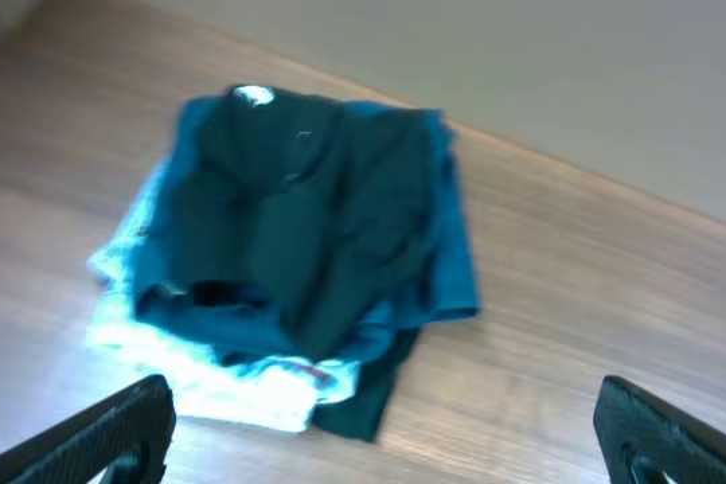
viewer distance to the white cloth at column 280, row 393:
33.0 cm
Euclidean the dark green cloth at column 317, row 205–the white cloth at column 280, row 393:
14.7 cm
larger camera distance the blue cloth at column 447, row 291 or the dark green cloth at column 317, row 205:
The blue cloth
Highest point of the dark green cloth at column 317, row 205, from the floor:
15.1 cm
